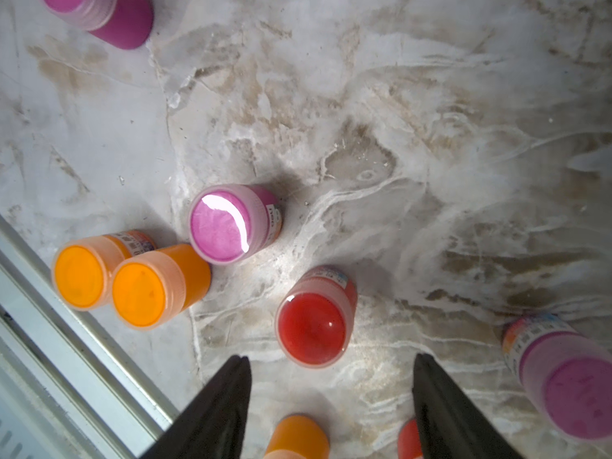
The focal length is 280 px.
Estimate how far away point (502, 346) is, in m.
0.133
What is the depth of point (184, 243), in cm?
16.2
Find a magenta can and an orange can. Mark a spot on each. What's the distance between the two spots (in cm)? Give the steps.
Magenta can: pixel (235, 217), depth ≈ 11.8 cm
Orange can: pixel (298, 441), depth ≈ 14.1 cm
Difference across the image ≈ 11.0 cm
Depth difference = 14.1 - 11.8 = 2.3 cm
Straight-line distance = sqrt(difference across the image^2 + depth difference^2) = sqrt(11.0^2 + 2.3^2) = 11.2 cm
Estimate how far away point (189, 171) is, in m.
0.158
